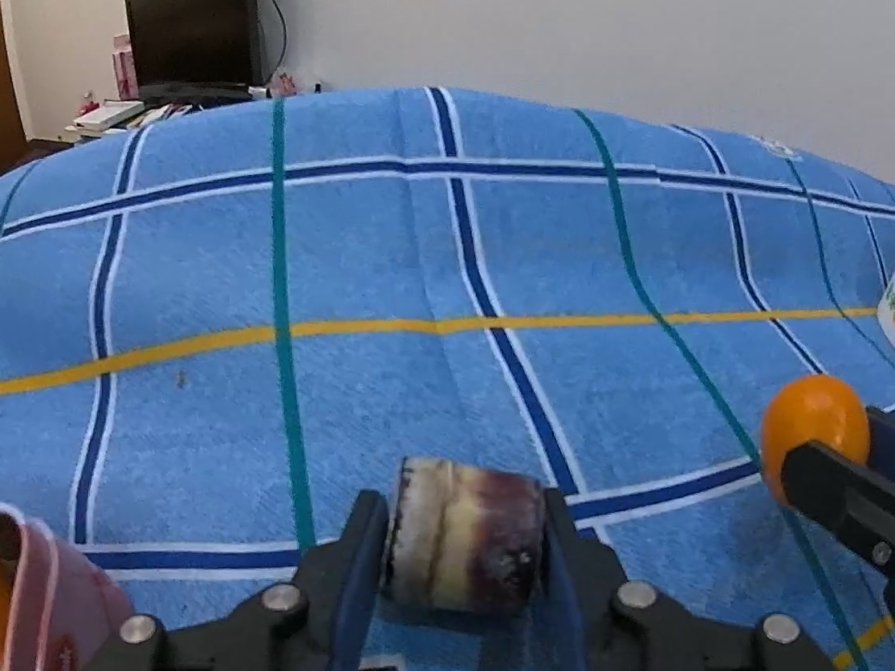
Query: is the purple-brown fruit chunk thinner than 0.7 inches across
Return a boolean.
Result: false
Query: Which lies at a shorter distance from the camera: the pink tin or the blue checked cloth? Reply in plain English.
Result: Of the two, the pink tin and the blue checked cloth, the one nearest the camera is the pink tin.
